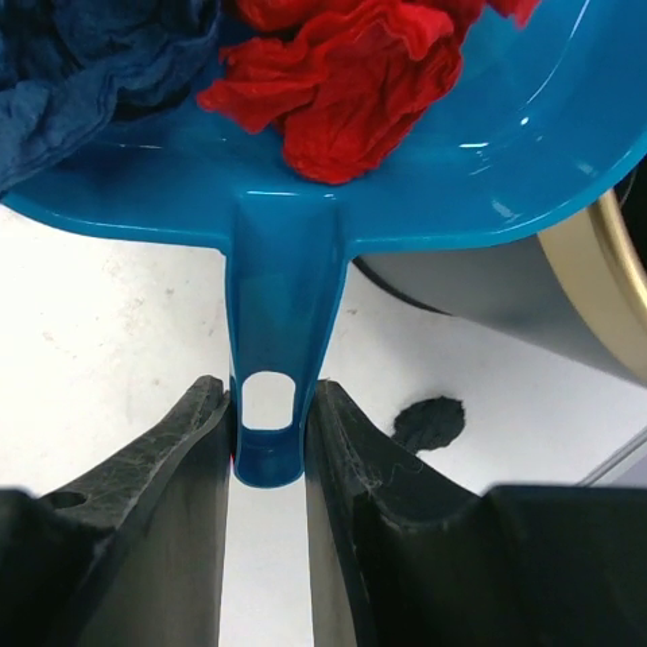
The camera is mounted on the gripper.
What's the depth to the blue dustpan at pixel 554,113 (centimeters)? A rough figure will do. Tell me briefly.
The distance from the camera to the blue dustpan at pixel 554,113 is 10 cm.
